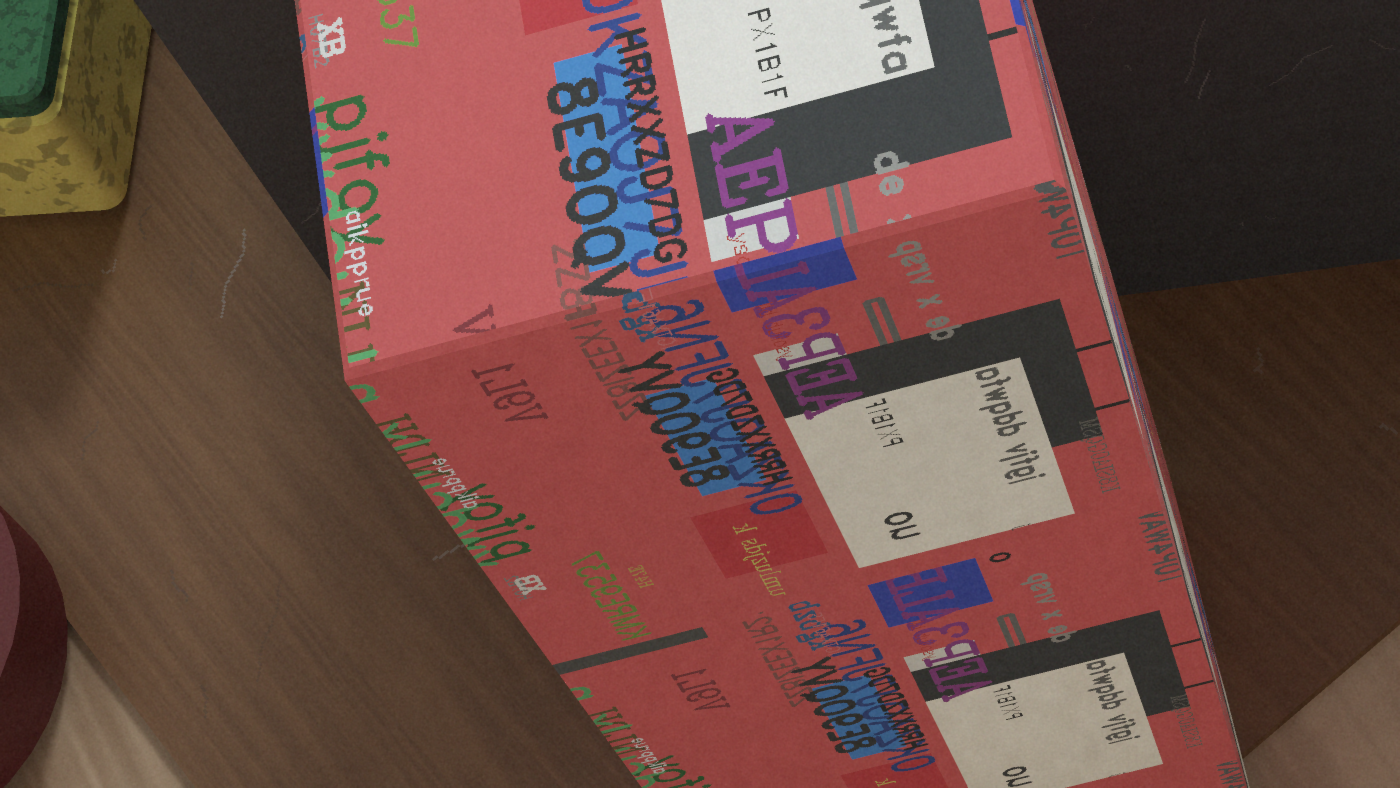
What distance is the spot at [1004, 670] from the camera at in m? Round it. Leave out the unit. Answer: 0.42
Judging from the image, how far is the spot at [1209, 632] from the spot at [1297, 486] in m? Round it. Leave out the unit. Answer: 0.03
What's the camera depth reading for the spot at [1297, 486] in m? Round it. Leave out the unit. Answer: 0.53
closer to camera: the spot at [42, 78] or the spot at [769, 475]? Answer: spot at [769, 475]
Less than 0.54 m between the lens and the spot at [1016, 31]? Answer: yes
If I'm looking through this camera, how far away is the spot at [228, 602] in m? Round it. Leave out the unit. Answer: 0.57
